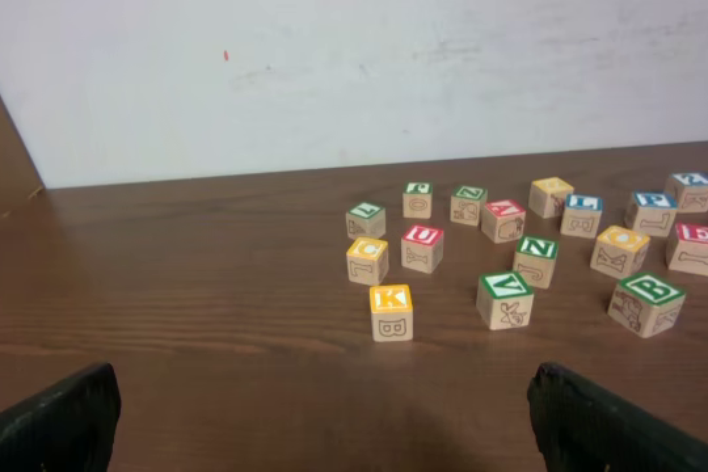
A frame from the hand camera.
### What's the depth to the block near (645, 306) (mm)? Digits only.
285

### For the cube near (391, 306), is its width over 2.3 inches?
No.

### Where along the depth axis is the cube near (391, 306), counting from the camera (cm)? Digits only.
31.0

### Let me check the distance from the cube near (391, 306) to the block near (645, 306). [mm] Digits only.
170

